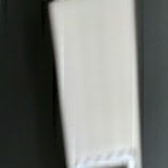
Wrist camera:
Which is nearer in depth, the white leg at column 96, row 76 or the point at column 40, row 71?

the white leg at column 96, row 76

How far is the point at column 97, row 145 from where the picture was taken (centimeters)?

9.9 cm

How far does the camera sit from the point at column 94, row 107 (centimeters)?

9.7 cm

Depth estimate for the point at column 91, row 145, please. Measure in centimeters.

9.9 cm

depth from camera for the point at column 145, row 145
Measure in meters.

0.138 m

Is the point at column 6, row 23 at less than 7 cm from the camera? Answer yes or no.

no

